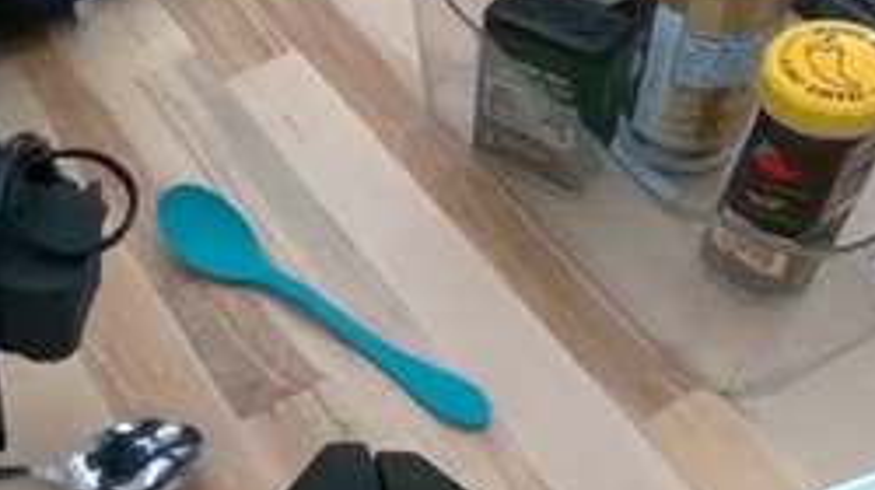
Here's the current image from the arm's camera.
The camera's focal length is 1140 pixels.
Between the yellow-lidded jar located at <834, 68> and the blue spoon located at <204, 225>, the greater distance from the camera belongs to the blue spoon.
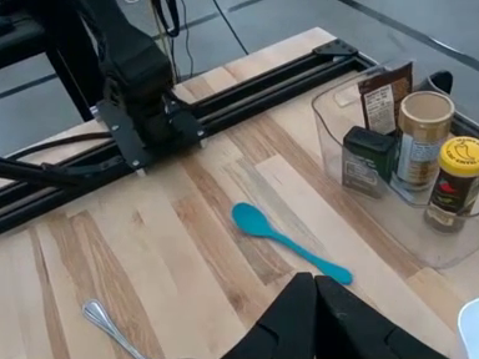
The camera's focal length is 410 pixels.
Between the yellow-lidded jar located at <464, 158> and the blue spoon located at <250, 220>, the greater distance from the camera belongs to the blue spoon.
